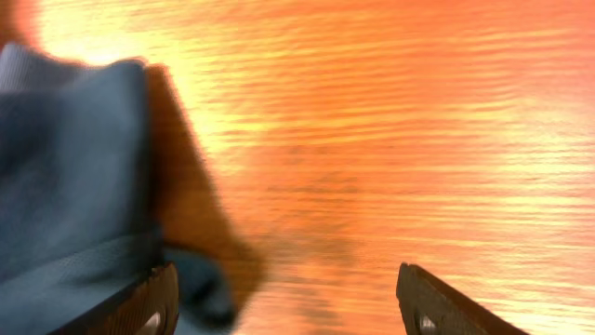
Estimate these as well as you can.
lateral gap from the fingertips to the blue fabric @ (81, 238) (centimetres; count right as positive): -8.7
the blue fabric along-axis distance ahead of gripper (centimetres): 2.6
